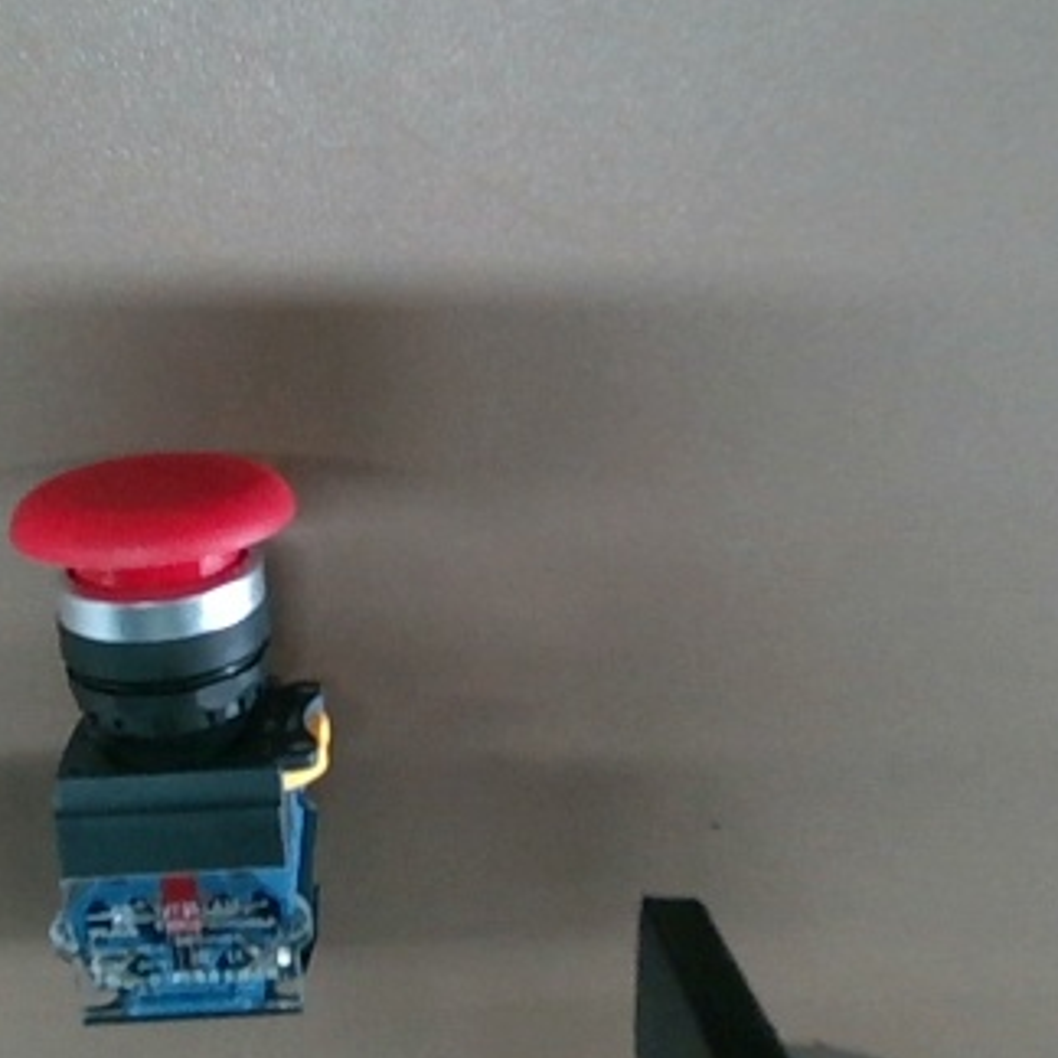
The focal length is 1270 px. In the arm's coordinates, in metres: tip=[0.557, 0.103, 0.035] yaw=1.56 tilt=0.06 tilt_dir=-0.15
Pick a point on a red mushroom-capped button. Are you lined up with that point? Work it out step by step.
Red mushroom-capped button: pixel (148, 527)
Where the gripper would land: (287, 877)
Error right in the image ≈ -0.017 m
Error up in the image ≈ 0.052 m
Image right, in the arm's axes = (cos(yaw), sin(yaw)) = (cos(1.56), sin(1.56)) = (0.011, 1.000)
Image up, in the arm's axes = (-sin(yaw), cos(yaw)) = (-1.000, 0.011)
Move = error right * image right + error up * image up = -0.017 * (0.011, 1.000) + 0.052 * (-1.000, 0.011) = (-0.052, -0.016) m
New position = tip + move = (0.557, 0.103) + (-0.052, -0.016) = (0.505, 0.087) m
Distance to move = sqrt((-0.052)^2 + (-0.016)^2) = 0.054 m
Lined up (within 0.02 m)? 0.054 >= 0.02, so no
